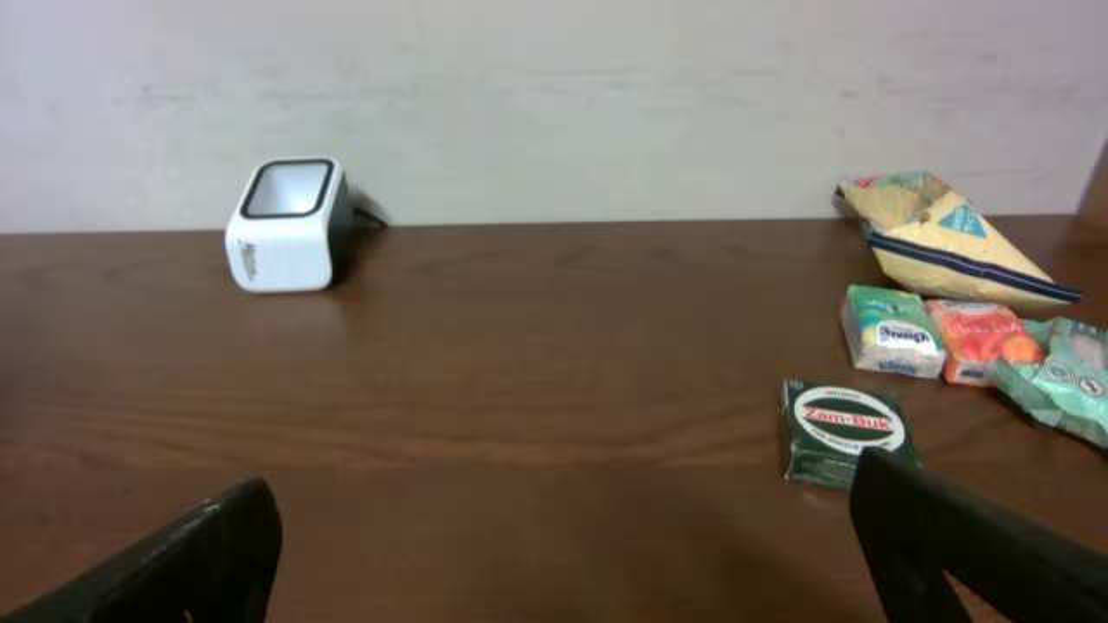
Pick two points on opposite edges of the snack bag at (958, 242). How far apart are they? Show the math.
Actual span ≈ 6.7 cm
Edge pixels: (919, 291), (980, 216)
Span in the image = sqrt((980 - 919)^2 + (291 - 216)^2) = 97 px
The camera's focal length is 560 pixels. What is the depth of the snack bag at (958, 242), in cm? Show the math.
Depth = focal length * actual span / span in the image = 560 * 6.7 / 97 = 38.7 cm
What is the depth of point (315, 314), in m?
0.472
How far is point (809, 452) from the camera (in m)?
0.296
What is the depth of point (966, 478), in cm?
30.5
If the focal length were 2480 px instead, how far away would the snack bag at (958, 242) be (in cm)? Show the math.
Depth = focal length * actual span / span in the image = 2480 * 6.7 / 97 = 171.3 cm
